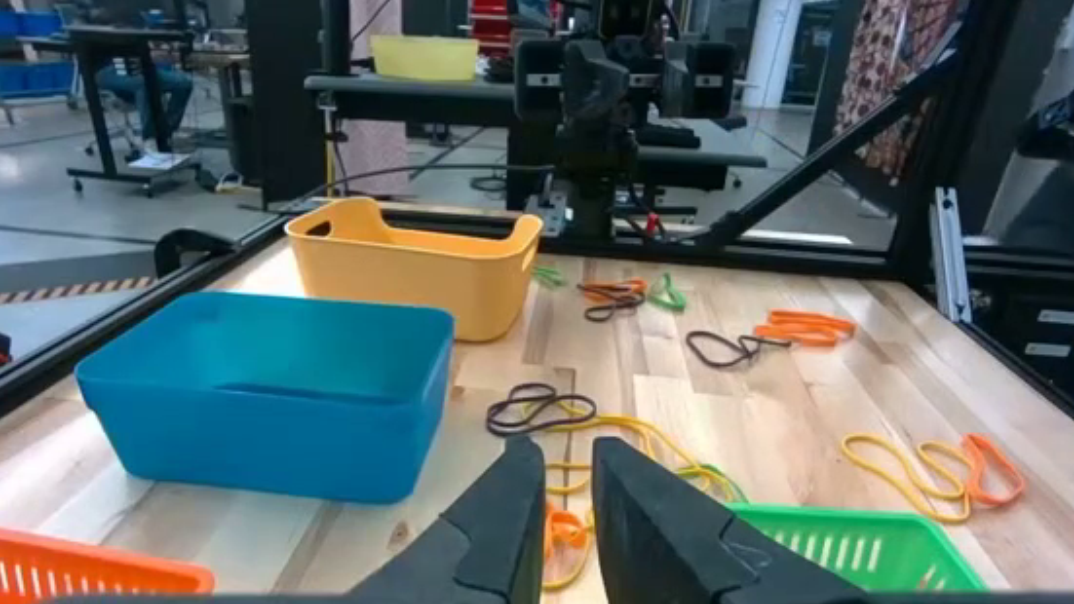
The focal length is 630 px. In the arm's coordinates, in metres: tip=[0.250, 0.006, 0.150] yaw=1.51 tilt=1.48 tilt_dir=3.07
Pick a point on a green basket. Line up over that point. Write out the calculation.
Green basket: pixel (885, 550)
Spot straight below the gripper: below the picture
Error right in the picture ~ 0.153 m
Error up in the picture ~ 0.113 m
Picture right, in the arm's axes = (cos(yaw), sin(yaw)) = (cos(1.51), sin(1.51)) = (0.061, 0.998)
Picture up, in the arm's axes = (-sin(yaw), cos(yaw)) = (-0.998, 0.061)
Move = error right * picture right + error up * picture up = 0.153 * (0.061, 0.998) + 0.113 * (-0.998, 0.061) = (-0.103, 0.160) m
Target = tip + move = (0.250, 0.006) + (-0.103, 0.160) = (0.147, 0.166) m
Length of the move = sqrt((-0.103)**2 + 0.160**2) = 0.190 m
Lined up before the move (within 0.02 m)? 0.190 >= 0.02, so no
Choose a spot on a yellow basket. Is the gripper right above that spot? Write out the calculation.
Yellow basket: pixel (375, 262)
Spot straight below the gripper: below the picture
Error right in the picture ~ -0.114 m
Error up in the picture ~ 0.387 m
Picture right, in the arm's axes = (cos(yaw), sin(yaw)) = (cos(1.51), sin(1.51)) = (0.061, 0.998)
Picture up, in the arm's axes = (-sin(yaw), cos(yaw)) = (-0.998, 0.061)
Move = error right * picture right + error up * picture up = -0.114 * (0.061, 0.998) + 0.387 * (-0.998, 0.061) = (-0.393, -0.090) m
Target = tip + move = (0.250, 0.006) + (-0.393, -0.090) = (-0.143, -0.084) m
Length of the move = sqrt((-0.393)**2 + (-0.090)**2) = 0.403 m
Lined up (within 0.02 m)? 0.403 >= 0.02, so no
